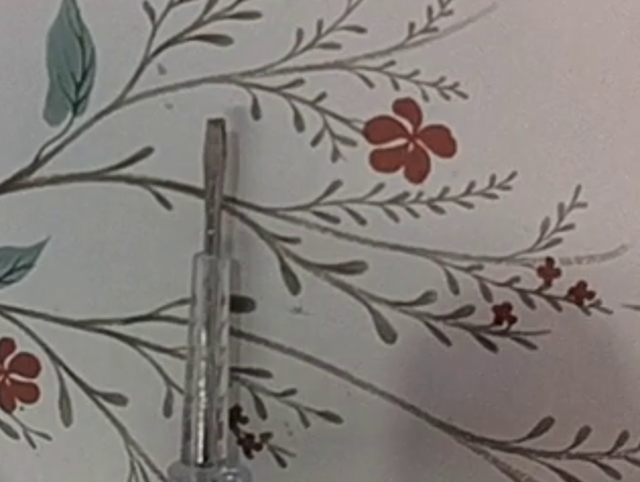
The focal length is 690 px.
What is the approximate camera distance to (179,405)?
0.119m

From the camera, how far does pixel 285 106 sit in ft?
0.386

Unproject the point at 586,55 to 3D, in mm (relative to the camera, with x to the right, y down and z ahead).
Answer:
(45, -31, 108)

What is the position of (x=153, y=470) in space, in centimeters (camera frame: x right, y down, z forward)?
(-3.0, 4.2, 11.9)

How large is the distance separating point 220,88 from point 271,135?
1.3 centimetres

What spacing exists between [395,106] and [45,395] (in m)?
0.084

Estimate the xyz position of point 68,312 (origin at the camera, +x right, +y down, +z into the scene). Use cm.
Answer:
(-4.7, 1.3, 12.4)

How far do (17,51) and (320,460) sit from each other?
0.099 m

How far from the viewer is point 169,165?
12.1cm

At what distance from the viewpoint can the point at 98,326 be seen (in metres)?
0.122

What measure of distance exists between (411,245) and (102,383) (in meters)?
0.061

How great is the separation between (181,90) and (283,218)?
0.099 feet

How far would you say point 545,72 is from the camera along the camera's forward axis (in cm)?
10.9

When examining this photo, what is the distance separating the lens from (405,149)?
11.3 centimetres

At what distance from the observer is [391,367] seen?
0.112 m

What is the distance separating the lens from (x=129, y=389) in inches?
4.75

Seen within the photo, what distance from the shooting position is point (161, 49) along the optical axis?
12.3 cm
